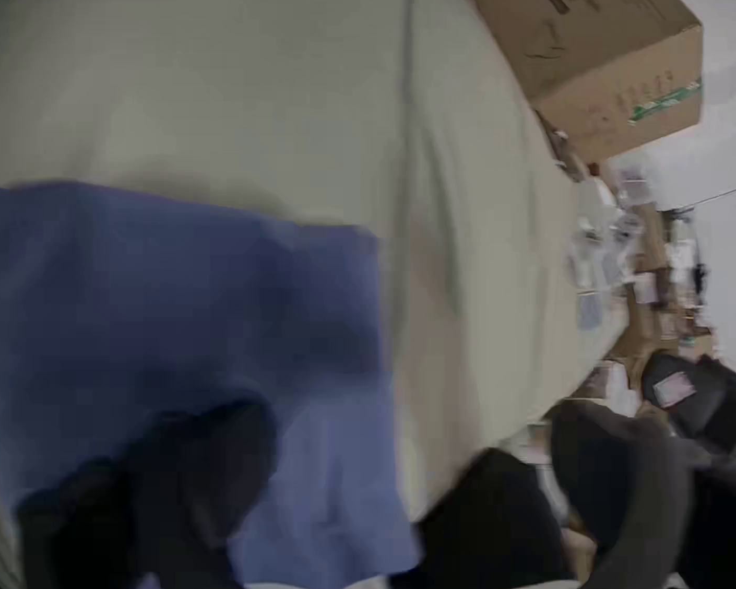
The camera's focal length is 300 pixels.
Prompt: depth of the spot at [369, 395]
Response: approximately 16.2 cm

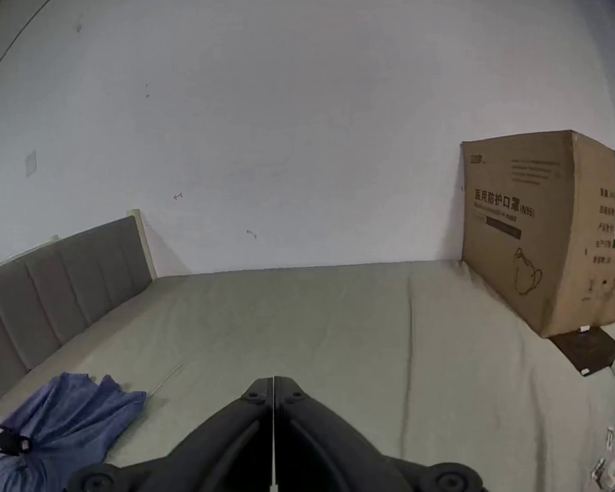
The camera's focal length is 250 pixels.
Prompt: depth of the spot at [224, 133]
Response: approximately 98.2 cm

